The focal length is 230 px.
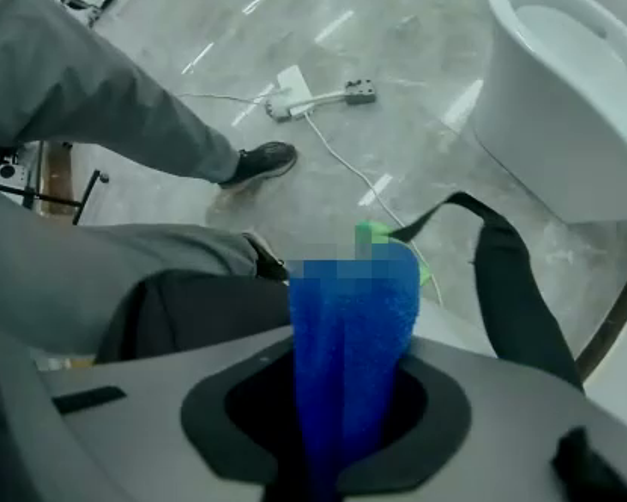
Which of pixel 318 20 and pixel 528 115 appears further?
pixel 318 20

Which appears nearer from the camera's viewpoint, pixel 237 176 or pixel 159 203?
pixel 237 176

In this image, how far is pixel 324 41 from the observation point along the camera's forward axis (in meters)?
0.703

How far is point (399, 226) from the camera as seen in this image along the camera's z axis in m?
0.638

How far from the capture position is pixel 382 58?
0.629 meters

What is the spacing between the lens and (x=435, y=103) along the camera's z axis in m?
0.580

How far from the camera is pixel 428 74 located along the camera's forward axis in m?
0.581

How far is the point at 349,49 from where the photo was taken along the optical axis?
2.196 feet

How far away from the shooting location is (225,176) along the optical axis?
66.8cm

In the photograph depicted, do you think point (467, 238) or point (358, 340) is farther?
point (467, 238)

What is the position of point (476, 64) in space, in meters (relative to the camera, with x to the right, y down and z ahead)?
(0.572, -0.638, 0.517)

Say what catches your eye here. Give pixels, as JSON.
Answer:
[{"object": "blue cloth", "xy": [355, 327]}]

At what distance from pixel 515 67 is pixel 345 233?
59.1cm

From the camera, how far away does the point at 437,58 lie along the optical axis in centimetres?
56.4

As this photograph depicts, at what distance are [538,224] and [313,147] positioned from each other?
0.766 meters

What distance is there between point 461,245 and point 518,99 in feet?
1.343

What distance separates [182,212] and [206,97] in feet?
1.878

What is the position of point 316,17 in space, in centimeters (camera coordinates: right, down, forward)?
(-0.6, -105.1, 71.6)
